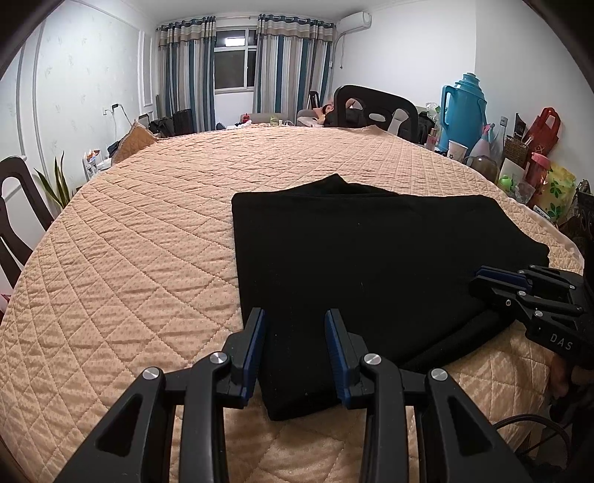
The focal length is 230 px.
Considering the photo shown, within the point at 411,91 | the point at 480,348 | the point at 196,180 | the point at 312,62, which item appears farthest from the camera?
the point at 312,62

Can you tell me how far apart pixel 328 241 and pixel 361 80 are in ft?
12.598

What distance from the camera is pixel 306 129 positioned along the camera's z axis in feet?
1.991

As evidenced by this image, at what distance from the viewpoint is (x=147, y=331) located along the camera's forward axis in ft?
0.386

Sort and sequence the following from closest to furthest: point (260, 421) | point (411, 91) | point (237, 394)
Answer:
point (237, 394) → point (260, 421) → point (411, 91)

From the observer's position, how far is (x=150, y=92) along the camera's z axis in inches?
99.13

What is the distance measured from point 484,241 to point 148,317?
32.8 centimetres

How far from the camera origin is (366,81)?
2.601m

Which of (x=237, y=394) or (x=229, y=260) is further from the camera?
(x=229, y=260)

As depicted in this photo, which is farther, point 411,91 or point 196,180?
point 411,91

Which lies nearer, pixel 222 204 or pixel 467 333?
pixel 467 333

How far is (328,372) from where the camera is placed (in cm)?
10.3

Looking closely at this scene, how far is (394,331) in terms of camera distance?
12.1 cm

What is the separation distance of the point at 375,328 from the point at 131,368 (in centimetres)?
14.7

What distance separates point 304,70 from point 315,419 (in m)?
4.694

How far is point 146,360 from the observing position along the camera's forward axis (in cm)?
10.4

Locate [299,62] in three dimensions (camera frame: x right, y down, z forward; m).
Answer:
(0.115, -3.516, 3.106)

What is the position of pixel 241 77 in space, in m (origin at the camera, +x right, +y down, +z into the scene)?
(-0.942, -3.204, 3.156)

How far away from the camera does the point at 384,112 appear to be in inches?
28.46

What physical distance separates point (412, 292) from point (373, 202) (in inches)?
4.59

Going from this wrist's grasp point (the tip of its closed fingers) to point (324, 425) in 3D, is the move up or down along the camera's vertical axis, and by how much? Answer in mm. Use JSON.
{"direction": "down", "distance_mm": 47}

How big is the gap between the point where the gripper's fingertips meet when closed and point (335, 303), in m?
0.027

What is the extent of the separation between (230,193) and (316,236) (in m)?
0.134

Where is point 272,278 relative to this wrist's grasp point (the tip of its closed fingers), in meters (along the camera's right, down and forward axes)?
(-0.014, -0.019, 0.018)

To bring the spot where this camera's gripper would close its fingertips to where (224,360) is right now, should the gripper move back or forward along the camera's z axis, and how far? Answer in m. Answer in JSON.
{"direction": "back", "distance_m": 0.056}

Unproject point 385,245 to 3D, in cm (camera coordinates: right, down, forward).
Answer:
(7.6, -0.8, 17.8)

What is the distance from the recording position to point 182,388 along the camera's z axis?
2.48 inches
